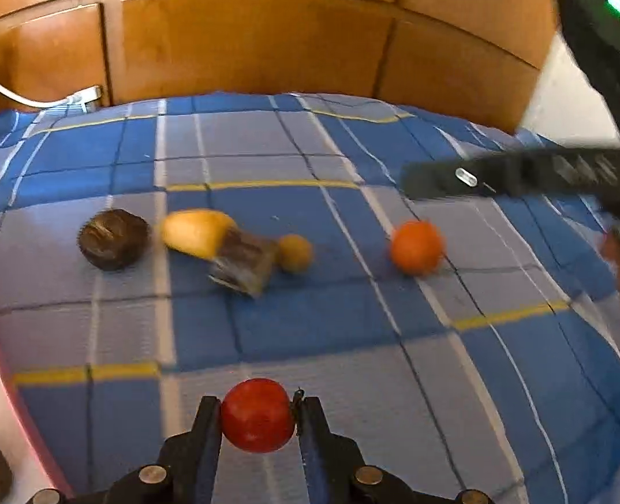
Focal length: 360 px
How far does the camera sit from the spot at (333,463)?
The distance between the lens and the spot at (333,463) is 78 mm.
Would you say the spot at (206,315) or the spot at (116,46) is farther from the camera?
In terms of distance to the camera, between the spot at (206,315) and the spot at (116,46) the larger belongs to the spot at (116,46).
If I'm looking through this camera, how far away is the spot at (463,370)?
The range from the camera to the spot at (463,370) is 195 mm.
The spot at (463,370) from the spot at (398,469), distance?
Measured in 3D, the distance from the spot at (463,370) to the spot at (398,469) is 79 mm.
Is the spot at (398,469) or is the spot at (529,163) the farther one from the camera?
Of the two, the spot at (398,469) and the spot at (529,163), the farther is the spot at (398,469).
